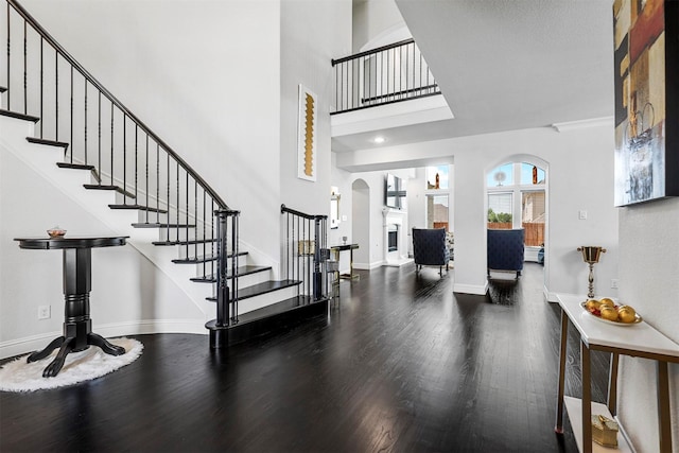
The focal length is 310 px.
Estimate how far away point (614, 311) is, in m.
1.314
